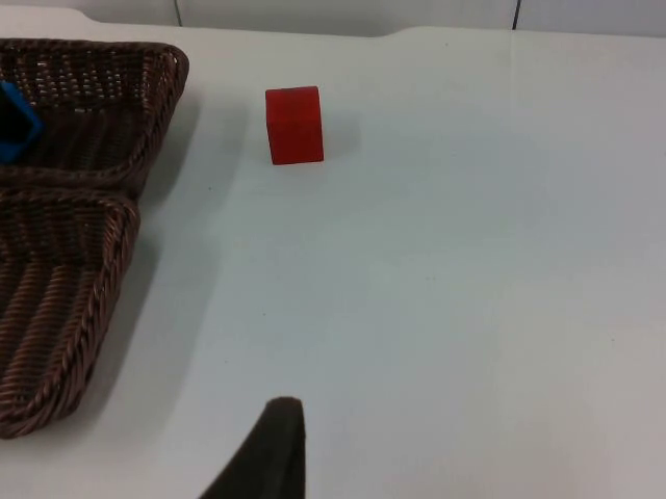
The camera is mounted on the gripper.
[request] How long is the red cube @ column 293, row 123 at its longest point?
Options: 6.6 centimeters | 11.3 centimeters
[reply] 6.6 centimeters
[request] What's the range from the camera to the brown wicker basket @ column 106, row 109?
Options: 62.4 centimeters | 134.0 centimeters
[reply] 62.4 centimeters
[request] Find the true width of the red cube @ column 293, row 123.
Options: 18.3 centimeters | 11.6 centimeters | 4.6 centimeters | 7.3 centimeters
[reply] 4.6 centimeters
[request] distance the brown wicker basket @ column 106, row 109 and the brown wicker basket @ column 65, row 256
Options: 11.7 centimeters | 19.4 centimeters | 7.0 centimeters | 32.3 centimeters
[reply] 19.4 centimeters
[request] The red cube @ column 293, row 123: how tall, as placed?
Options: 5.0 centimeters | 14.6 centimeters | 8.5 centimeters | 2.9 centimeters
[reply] 5.0 centimeters
